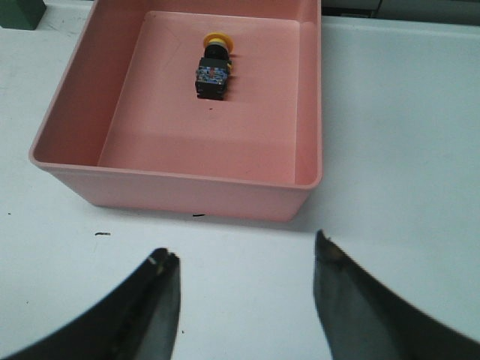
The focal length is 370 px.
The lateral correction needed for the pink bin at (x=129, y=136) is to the left.
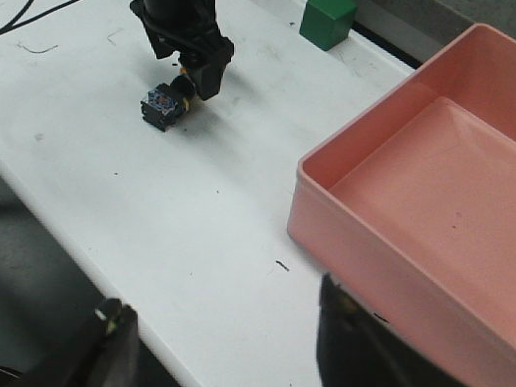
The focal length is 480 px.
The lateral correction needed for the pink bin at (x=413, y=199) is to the right.
